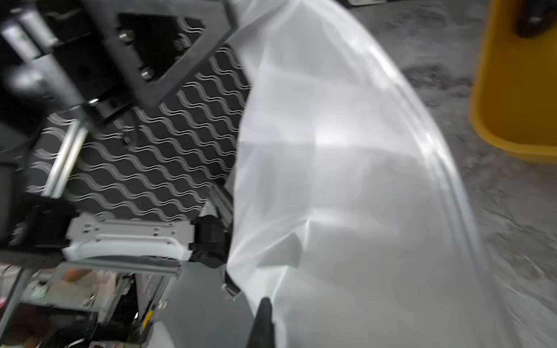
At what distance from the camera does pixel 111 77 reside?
0.160 meters

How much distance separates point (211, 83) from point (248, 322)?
58.6cm

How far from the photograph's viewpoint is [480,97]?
0.862ft

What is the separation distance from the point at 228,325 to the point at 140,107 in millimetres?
517

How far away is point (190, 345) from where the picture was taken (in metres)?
0.621

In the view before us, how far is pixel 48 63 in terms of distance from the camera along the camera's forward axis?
0.455 feet

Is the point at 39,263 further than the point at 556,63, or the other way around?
the point at 39,263

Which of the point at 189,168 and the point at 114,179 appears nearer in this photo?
the point at 114,179

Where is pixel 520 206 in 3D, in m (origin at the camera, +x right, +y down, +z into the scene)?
(0.262, 0.033, 0.268)

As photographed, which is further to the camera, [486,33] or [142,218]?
[142,218]

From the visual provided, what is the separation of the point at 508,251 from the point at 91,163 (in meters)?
0.802

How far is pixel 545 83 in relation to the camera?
0.281 m

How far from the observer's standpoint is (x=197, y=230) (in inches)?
19.13

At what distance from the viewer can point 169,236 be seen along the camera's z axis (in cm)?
44.7

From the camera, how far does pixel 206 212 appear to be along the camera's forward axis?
2.566ft

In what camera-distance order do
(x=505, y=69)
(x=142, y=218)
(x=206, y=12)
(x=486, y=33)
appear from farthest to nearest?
(x=142, y=218)
(x=505, y=69)
(x=486, y=33)
(x=206, y=12)

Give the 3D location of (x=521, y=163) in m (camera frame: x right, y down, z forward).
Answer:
(0.274, -0.011, 0.278)

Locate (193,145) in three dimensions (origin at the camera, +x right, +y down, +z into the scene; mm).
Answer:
(-258, -79, 733)

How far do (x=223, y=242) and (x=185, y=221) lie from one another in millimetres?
87

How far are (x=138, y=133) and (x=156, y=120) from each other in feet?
0.174

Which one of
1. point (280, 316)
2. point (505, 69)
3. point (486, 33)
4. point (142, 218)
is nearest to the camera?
point (280, 316)

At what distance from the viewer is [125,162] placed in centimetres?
64.9

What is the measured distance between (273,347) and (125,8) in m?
0.167
